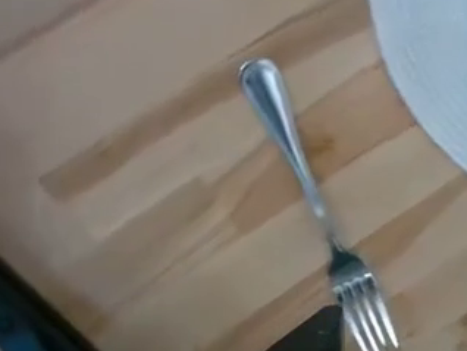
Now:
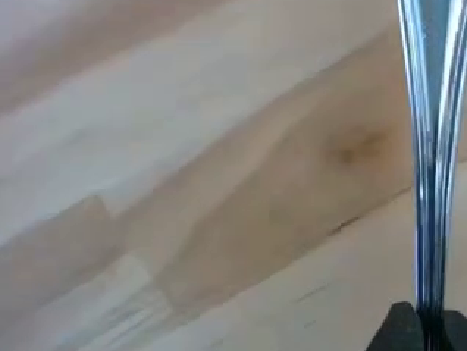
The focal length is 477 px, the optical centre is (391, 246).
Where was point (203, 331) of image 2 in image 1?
[254, 237]
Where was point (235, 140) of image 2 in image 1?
[265, 146]
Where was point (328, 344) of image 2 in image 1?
[314, 238]
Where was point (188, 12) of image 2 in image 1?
[240, 90]
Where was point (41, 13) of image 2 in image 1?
[171, 95]
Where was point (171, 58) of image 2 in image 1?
[233, 111]
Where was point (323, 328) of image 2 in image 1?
[311, 230]
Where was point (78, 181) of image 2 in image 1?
[191, 171]
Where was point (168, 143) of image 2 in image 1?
[233, 150]
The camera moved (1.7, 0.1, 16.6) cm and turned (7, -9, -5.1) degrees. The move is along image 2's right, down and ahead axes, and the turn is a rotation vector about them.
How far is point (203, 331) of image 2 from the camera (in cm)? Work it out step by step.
Same point in image 1: (254, 237)
Lens distortion: small
With the camera's turn undone = (254, 237) rotated by (-7, 9, 5.1) degrees = (331, 286)
Disparity in x = 331 - 203 = 128 px
Pixels from centre = 331 - 391 = -60 px
Depth = (focal length · move right - pixels from centre · move ahead) / disparity = (477 · 1.7 - (-60) · 16.6) / 128 = (810.9 - (-996)) / 128 = 1806.9 / 128 = 14.1 cm
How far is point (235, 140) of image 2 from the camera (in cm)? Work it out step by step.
Same point in image 1: (265, 146)
Lens distortion: small
With the camera's turn undone = (265, 146) rotated by (-7, 9, 5.1) degrees = (350, 200)
Disparity in x = 350 - 235 = 115 px
Pixels from centre = 350 - 391 = -41 px
Depth = (focal length · move right - pixels from centre · move ahead) / disparity = (477 · 1.7 - (-41) · 16.6) / 115 = (810.9 - (-680.6)) / 115 = 1491.5 / 115 = 13.0 cm
